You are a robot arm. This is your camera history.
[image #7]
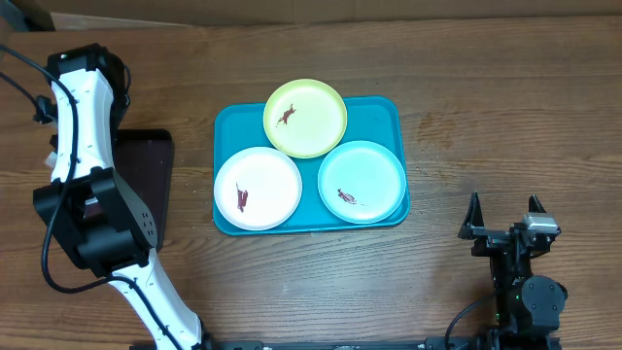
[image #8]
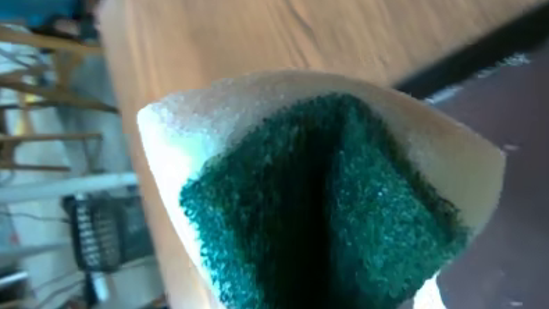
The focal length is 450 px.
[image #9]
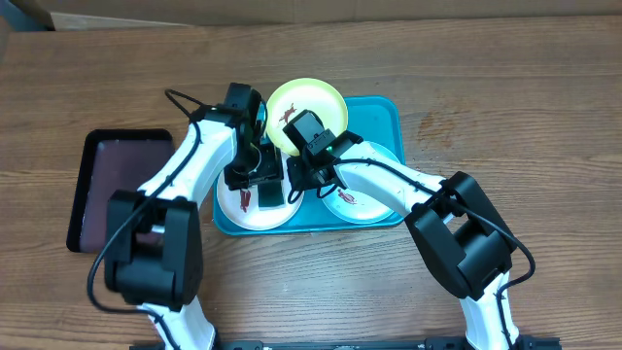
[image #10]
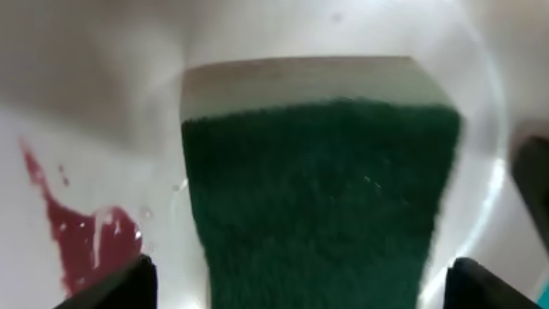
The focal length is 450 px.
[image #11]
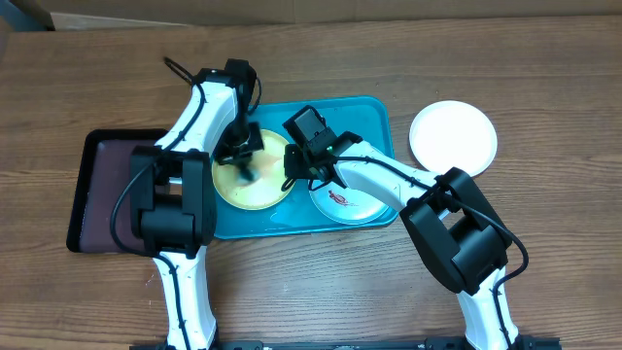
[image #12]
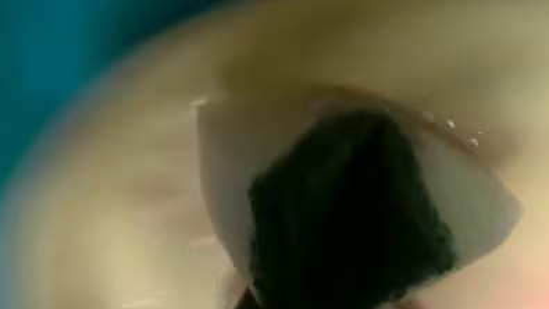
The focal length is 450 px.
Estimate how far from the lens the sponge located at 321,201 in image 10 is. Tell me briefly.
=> Estimated at 91 mm.
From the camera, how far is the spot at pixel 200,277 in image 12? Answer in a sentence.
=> It's roughly 113 mm from the lens.
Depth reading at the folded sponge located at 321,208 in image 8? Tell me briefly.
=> Somewhere near 70 mm.
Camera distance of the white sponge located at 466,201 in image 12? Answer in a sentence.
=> The camera is 87 mm from the white sponge located at 466,201 in image 12.
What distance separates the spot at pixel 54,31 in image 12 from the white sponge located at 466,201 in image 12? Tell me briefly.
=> Roughly 86 mm in a straight line.
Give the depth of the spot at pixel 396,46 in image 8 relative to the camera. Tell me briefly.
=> Close to 251 mm.
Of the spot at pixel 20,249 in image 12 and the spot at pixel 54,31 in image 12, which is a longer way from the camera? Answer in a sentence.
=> That would be the spot at pixel 20,249 in image 12.
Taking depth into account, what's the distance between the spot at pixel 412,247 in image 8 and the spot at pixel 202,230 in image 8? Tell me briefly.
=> Looks like 31 mm.
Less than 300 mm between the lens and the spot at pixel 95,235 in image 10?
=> yes
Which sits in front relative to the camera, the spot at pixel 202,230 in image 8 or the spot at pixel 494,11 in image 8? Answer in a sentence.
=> It looks like the spot at pixel 202,230 in image 8 is nearer.
